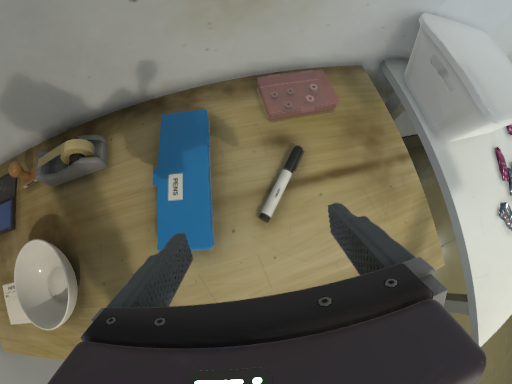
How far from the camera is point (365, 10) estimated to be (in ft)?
1.061

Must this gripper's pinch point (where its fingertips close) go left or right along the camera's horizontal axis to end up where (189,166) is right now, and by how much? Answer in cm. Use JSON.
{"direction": "left", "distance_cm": 10.1}

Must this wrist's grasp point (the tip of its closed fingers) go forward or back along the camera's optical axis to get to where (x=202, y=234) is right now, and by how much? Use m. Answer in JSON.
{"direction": "forward", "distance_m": 0.146}

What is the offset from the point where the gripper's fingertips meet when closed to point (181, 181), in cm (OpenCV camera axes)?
(-11.1, -4.8, 16.6)

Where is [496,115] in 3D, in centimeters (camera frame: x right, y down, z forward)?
(39.0, -12.4, 24.4)

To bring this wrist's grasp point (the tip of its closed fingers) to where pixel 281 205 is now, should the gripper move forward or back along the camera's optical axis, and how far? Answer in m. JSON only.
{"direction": "forward", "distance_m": 0.198}

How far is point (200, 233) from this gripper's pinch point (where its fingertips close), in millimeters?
168

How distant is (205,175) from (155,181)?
79mm

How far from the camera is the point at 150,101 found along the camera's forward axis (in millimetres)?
429

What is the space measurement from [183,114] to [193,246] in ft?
0.705

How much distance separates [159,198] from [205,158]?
91 mm

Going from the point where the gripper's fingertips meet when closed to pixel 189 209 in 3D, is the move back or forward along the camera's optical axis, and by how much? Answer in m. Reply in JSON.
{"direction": "forward", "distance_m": 0.155}

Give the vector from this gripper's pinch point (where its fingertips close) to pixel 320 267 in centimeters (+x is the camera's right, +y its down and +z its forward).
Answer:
(9.8, 8.4, 17.3)

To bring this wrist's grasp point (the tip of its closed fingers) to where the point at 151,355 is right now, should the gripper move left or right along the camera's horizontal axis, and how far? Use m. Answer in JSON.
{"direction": "left", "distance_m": 0.029}

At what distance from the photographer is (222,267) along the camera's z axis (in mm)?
351

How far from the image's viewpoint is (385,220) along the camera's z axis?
1.244ft

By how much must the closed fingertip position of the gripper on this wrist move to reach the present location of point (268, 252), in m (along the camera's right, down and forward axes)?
(0.017, 0.059, 0.177)

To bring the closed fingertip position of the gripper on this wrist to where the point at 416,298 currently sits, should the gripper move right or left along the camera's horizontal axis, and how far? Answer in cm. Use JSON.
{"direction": "right", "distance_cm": 4.1}

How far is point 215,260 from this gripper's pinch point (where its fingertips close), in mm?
195

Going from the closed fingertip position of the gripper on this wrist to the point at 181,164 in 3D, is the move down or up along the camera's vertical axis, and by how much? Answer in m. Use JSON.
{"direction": "up", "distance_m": 0.074}
